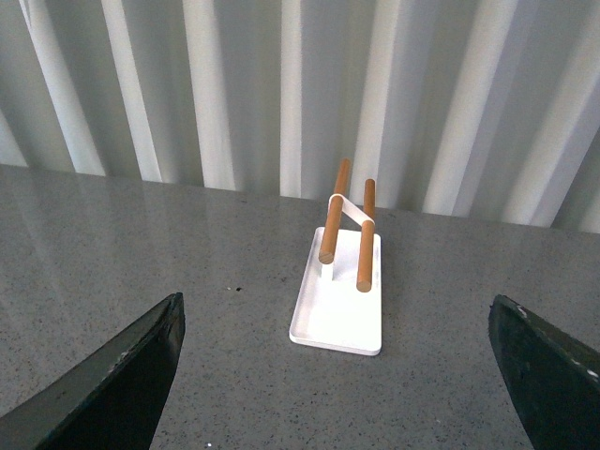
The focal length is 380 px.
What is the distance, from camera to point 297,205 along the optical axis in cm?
72.0

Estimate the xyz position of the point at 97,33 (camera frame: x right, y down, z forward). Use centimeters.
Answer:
(-35.7, -34.9, 65.4)

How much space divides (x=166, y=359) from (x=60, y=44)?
0.78 metres

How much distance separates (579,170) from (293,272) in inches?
21.69

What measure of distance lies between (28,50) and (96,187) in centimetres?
27.0

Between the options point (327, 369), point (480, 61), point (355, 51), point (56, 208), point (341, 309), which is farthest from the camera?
point (56, 208)

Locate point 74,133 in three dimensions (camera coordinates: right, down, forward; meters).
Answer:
(-0.457, -0.198, 0.754)

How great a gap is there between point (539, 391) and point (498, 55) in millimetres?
597

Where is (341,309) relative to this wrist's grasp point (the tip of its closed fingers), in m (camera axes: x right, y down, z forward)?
(0.045, 0.079, 0.371)

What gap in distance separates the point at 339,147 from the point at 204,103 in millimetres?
259

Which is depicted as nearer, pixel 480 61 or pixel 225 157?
pixel 480 61

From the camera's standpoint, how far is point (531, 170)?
0.66 meters

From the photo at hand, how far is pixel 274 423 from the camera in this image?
0.35 meters

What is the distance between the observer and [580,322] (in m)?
0.48

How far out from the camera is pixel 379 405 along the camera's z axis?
1.199 ft

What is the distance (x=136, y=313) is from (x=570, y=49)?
717mm

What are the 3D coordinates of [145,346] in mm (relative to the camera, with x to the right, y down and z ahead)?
(-32, 24, 78)

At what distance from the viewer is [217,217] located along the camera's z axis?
666mm

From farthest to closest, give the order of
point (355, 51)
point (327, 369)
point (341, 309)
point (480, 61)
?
point (355, 51) > point (480, 61) > point (341, 309) > point (327, 369)

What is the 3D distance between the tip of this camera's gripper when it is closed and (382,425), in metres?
0.30

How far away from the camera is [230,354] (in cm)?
41.2

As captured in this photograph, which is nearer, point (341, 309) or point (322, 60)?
point (341, 309)

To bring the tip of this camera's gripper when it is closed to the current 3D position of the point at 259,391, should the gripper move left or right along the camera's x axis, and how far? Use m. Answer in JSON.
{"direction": "left", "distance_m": 0.049}

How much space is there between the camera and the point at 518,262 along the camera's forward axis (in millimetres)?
587

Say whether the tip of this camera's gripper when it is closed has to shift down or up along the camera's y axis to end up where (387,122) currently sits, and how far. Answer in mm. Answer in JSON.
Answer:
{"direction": "up", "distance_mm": 203}

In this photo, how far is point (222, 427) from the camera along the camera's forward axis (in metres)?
0.34

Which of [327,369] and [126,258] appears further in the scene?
[126,258]
